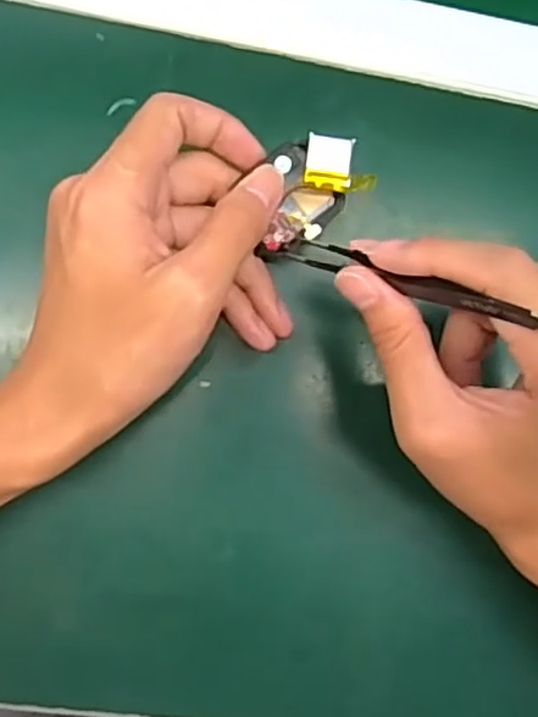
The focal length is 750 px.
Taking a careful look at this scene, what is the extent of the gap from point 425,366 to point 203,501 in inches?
5.10

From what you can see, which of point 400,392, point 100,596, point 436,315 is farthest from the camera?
point 100,596

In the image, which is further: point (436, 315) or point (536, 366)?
point (436, 315)

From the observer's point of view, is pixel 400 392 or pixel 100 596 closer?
pixel 400 392

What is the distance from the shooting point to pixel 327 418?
345 mm

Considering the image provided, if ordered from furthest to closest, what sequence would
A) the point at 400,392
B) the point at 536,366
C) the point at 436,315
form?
the point at 436,315, the point at 400,392, the point at 536,366

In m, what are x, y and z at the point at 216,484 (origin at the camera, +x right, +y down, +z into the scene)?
(-0.023, 0.056, 0.341)

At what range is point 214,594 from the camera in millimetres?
339

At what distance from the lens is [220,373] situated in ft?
1.116

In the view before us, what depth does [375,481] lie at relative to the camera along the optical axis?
0.346 metres

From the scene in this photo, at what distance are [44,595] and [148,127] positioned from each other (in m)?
0.201

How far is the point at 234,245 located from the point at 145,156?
45 mm

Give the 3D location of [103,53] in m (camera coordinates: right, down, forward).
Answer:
(-0.075, -0.140, 0.339)

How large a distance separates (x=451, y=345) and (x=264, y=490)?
0.112 meters

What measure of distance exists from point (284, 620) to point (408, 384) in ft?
0.446

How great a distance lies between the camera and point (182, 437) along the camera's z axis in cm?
34.0

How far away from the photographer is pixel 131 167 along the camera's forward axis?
0.868 feet

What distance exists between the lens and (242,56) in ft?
1.124

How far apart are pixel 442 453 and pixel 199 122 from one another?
155 millimetres

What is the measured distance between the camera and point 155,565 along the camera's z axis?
338mm

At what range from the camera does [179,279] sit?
267 millimetres

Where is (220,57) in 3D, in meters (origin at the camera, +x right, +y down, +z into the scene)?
(-0.022, -0.141, 0.342)

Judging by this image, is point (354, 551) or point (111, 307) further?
point (354, 551)
